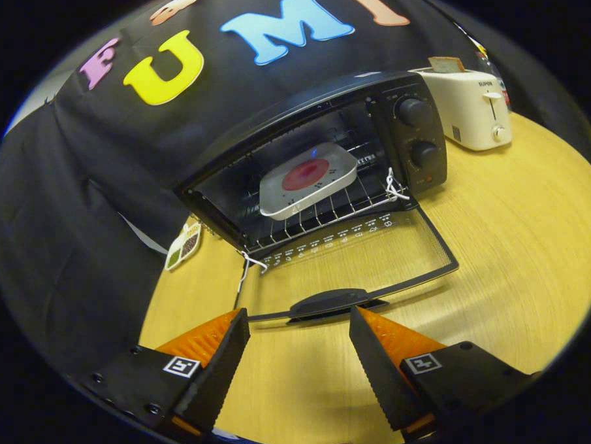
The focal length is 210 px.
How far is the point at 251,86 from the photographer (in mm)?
527

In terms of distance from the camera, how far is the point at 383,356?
0.074 meters

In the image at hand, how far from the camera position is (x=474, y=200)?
0.206 m

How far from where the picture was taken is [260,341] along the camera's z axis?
0.235 meters

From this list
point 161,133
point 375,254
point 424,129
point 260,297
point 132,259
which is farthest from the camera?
point 132,259

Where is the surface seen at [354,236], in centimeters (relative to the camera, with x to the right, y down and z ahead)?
(7.9, 2.1, 27.5)

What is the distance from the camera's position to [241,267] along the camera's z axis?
0.359 m

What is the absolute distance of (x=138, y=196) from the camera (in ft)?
2.485

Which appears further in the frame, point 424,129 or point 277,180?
point 277,180

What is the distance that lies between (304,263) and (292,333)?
4.36 inches

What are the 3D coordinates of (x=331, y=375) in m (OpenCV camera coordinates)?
(0.036, 0.179, 0.163)

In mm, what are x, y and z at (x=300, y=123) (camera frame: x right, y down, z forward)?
(4, -113, 195)

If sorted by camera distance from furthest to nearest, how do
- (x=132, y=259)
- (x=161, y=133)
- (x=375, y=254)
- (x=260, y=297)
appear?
(x=132, y=259)
(x=161, y=133)
(x=260, y=297)
(x=375, y=254)

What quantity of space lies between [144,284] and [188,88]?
0.854 metres

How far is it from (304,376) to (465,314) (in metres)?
0.182

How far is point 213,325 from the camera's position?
0.367 feet

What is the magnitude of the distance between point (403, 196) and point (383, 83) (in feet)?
0.476

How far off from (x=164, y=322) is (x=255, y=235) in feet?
1.144

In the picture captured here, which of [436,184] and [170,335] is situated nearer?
[436,184]

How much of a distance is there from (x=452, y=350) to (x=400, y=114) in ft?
0.744

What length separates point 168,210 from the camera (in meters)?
0.824

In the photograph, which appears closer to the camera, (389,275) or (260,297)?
(389,275)

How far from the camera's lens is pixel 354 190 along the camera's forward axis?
0.914 feet
